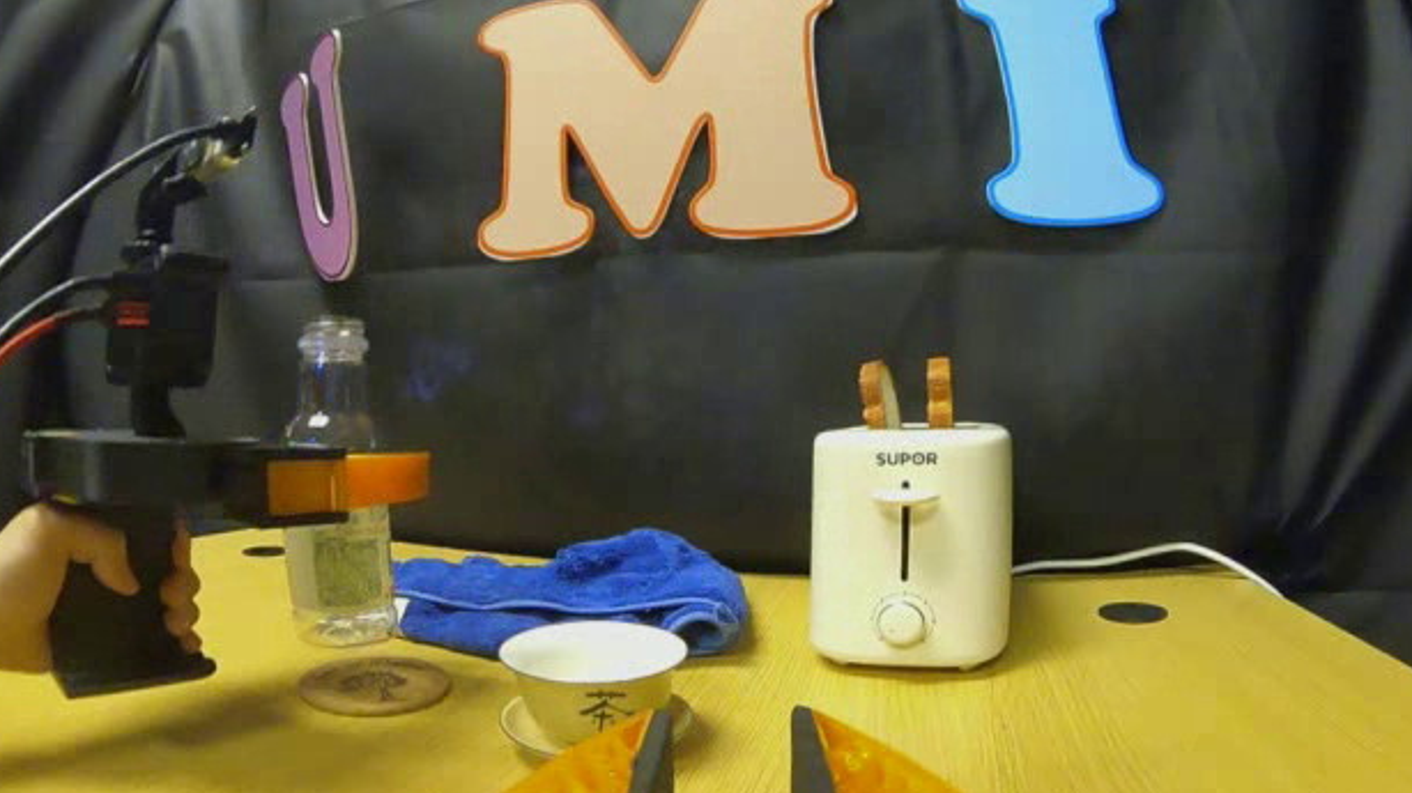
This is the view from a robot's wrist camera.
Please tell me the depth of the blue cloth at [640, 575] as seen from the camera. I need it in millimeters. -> 529 millimeters.
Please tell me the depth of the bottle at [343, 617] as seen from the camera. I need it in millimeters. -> 348 millimeters.
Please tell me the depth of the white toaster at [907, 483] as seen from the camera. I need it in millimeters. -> 417 millimeters.
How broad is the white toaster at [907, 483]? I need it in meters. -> 0.12 meters.
